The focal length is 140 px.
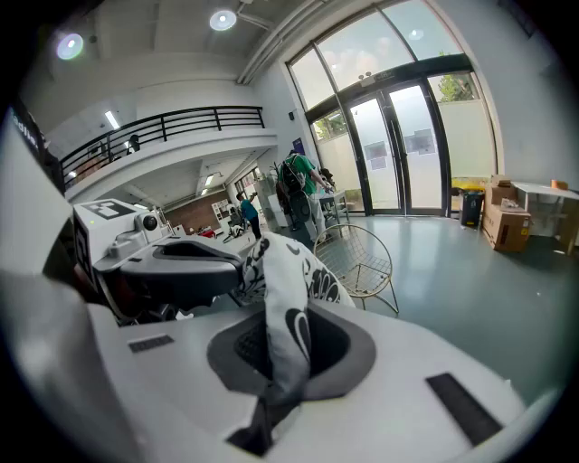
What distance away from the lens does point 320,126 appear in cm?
265.3

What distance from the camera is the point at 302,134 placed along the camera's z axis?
2.75m

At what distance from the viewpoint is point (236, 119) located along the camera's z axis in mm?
2791

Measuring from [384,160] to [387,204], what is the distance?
2.820 feet

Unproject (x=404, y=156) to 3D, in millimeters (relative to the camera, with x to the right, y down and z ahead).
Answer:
(1913, -1255, 1786)

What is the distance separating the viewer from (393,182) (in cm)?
213.9

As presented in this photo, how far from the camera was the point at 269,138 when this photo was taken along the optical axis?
325.6 centimetres

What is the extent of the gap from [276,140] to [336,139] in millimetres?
1712

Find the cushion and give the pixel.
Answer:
(288, 316)

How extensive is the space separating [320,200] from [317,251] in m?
0.86

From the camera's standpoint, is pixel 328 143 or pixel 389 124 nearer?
pixel 389 124

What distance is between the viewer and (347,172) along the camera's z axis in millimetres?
2744

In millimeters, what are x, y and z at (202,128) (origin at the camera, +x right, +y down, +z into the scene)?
(-2031, -2280, 2326)

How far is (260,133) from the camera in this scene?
2999 millimetres

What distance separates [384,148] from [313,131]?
1694 mm

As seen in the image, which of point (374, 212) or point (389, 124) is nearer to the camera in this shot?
point (389, 124)

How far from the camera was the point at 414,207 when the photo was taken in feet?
6.58
